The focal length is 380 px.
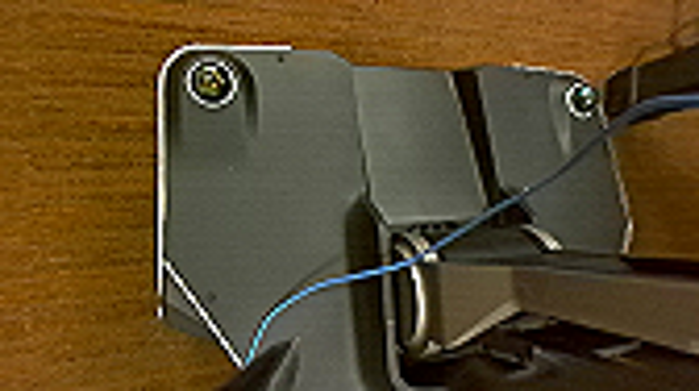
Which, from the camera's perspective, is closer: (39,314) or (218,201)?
(218,201)

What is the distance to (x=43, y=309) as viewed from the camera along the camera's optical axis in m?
0.51

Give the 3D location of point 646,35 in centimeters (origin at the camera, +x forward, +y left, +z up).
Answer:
(88.5, -69.9, 37.8)

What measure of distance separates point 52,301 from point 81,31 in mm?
365

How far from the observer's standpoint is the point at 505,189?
52.3 centimetres

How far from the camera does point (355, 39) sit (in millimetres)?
586

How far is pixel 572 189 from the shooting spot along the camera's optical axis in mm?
563

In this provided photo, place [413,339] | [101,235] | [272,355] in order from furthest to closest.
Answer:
[101,235] → [413,339] → [272,355]

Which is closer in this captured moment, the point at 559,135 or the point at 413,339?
the point at 413,339

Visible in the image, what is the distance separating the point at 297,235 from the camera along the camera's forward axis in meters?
0.42

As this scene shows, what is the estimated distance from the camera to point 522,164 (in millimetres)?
544

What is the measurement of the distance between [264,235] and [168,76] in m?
0.21

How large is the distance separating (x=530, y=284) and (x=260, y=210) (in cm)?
27.7

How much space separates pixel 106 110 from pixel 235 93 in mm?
181

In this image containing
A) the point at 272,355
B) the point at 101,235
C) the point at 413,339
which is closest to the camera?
the point at 272,355

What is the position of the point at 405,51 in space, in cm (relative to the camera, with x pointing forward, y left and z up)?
(60.5, -9.0, 23.1)

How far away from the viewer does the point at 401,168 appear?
514mm

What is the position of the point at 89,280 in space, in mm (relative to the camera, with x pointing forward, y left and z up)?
(507, 350, -115)

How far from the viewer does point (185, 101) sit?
419 mm

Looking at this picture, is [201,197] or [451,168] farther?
[451,168]

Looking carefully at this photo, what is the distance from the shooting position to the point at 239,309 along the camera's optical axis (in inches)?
15.54

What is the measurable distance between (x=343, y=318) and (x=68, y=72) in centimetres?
47.5

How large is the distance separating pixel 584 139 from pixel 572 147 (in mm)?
29
